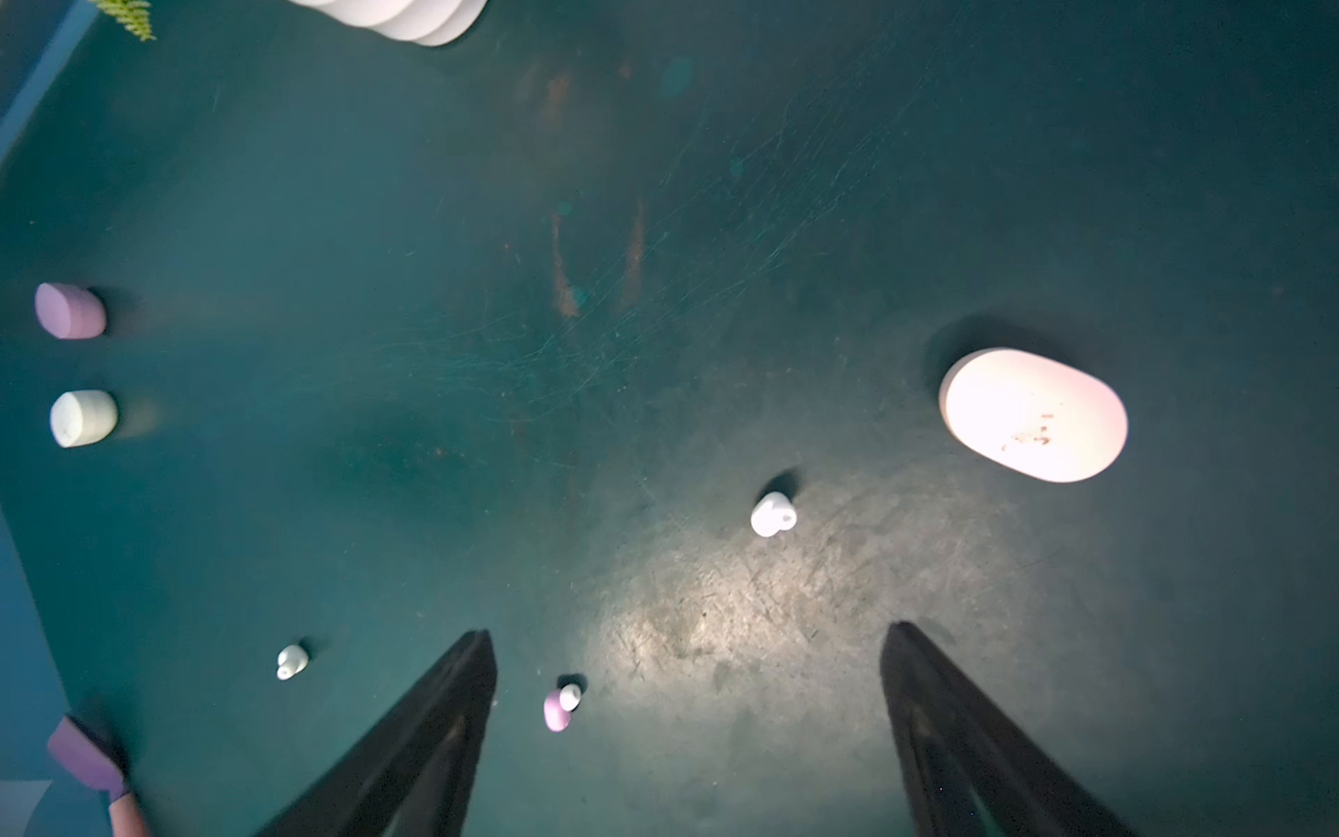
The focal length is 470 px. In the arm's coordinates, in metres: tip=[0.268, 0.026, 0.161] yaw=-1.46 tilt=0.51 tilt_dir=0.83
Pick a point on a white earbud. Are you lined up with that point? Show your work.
White earbud: at (773, 515)
Where the gripper would land: (775, 461)
Error right in the picture: about 0.001 m
Error up in the picture: about -0.020 m
Picture right, in the arm's axes = (cos(yaw), sin(yaw)) = (cos(-1.46), sin(-1.46)) = (0.111, -0.994)
Picture up, in the arm's axes = (-sin(yaw), cos(yaw)) = (0.994, 0.111)
Move = error right * picture right + error up * picture up = 0.001 * (0.111, -0.994) + (-0.020) * (0.994, 0.111) = (-0.020, -0.003) m
New position = tip + move = (0.268, 0.026) + (-0.020, -0.003) = (0.248, 0.023) m
Distance to move = sqrt((-0.020)^2 + (-0.003)^2) = 0.02022 m
Lined up (within 0.02 m)? 0.02022 >= 0.02, so no
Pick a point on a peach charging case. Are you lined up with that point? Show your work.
Peach charging case: at (1034, 413)
Where the gripper would land: (775, 461)
Error right in the picture: about 0.098 m
Error up in the picture: about 0.030 m
Picture right, in the arm's axes = (cos(yaw), sin(yaw)) = (cos(-1.46), sin(-1.46)) = (0.111, -0.994)
Picture up, in the arm's axes = (-sin(yaw), cos(yaw)) = (0.994, 0.111)
Move = error right * picture right + error up * picture up = 0.098 * (0.111, -0.994) + 0.030 * (0.994, 0.111) = (0.041, -0.094) m
New position = tip + move = (0.268, 0.026) + (0.041, -0.094) = (0.309, -0.068) m
Distance to move = sqrt(0.041^2 + (-0.094)^2) = 0.103 m
Lined up (within 0.02 m)? 0.103 >= 0.02, so no
